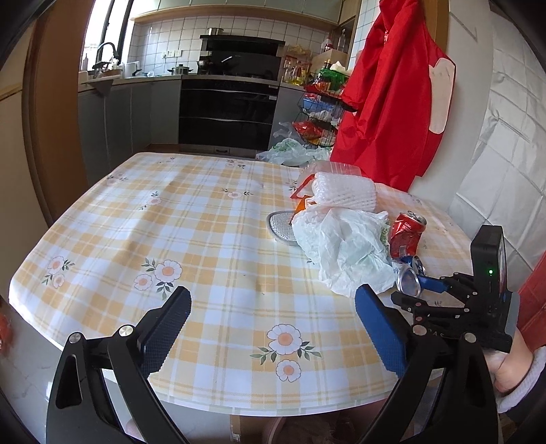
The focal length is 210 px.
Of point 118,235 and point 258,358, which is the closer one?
point 258,358

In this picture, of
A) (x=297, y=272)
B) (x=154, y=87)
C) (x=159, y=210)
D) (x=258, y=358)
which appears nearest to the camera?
(x=258, y=358)

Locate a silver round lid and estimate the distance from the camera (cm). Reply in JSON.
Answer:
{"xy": [283, 225], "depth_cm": 34.6}

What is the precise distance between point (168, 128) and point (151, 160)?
1.54 meters

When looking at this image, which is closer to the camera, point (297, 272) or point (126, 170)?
point (297, 272)

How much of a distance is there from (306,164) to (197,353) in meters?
1.20

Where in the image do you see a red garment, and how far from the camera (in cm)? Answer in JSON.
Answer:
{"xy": [389, 102], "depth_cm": 47.7}

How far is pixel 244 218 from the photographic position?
37.1 cm

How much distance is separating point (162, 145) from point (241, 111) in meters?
0.85

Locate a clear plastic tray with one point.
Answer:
(328, 169)

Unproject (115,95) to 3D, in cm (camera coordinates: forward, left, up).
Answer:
(94.1, 109.9, 92.7)

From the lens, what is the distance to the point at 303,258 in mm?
320

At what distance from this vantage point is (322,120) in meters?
1.23

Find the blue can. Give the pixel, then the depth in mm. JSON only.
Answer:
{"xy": [410, 277], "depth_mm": 232}

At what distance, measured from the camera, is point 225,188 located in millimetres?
449

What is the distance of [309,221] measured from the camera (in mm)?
306

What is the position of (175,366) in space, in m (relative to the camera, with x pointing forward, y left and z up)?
(0.160, 0.096, -0.139)

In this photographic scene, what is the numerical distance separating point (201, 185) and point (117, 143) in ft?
4.50

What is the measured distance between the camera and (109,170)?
1163mm

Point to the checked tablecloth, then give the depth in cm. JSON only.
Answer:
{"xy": [205, 239], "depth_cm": 31.3}

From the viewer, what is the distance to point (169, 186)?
0.42 metres

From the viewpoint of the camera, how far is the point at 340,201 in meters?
0.32
